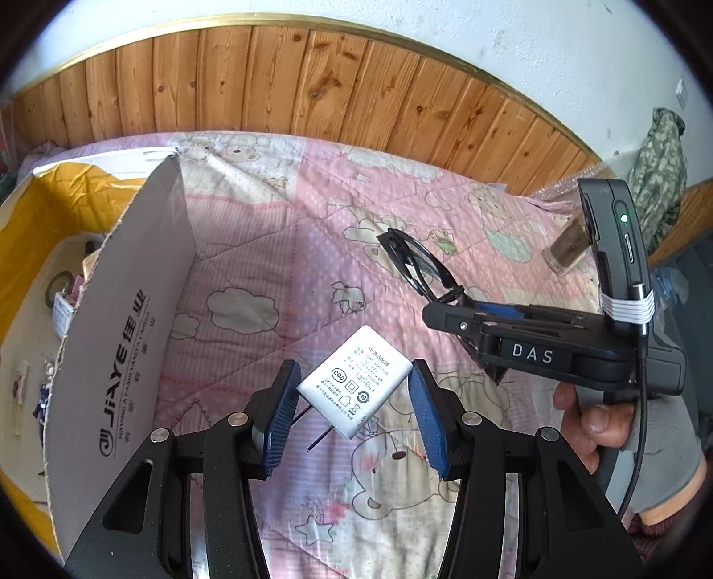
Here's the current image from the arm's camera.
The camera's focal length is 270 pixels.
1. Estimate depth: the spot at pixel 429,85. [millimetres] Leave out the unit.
356
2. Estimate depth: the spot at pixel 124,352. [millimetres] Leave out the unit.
117
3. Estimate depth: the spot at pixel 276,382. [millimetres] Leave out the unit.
97
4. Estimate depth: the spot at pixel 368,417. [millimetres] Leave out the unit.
99
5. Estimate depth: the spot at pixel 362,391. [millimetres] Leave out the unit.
103
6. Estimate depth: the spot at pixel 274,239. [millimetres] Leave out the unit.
283
